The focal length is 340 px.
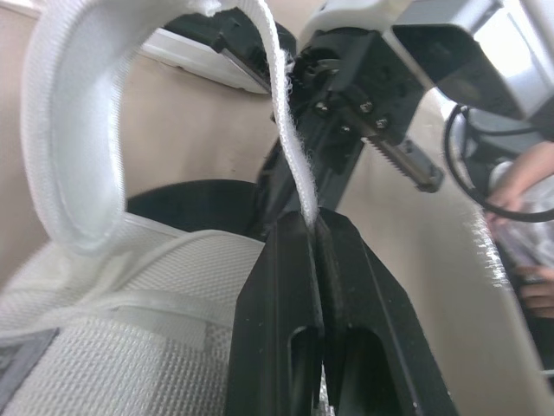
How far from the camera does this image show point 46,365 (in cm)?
6.8

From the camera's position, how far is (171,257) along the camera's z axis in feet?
0.327

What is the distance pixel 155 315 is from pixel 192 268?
1.8 centimetres

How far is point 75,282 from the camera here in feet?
0.311

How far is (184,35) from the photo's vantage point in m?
0.205

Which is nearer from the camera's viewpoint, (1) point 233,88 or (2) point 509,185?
(1) point 233,88

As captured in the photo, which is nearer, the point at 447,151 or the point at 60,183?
the point at 60,183

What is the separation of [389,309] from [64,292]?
0.281 feet

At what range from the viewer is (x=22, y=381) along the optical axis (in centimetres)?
7.1

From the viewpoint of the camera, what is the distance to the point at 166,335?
0.075 metres

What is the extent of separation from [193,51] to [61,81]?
157 mm

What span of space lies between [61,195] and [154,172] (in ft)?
0.328

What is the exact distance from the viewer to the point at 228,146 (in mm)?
204

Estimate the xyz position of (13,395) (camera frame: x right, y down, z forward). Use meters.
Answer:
(-0.055, 0.039, 0.069)

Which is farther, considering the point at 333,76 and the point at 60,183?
the point at 333,76

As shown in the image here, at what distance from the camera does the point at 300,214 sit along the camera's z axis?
89mm

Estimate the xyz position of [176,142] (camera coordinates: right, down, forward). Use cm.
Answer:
(-5.8, -3.5, 19.0)
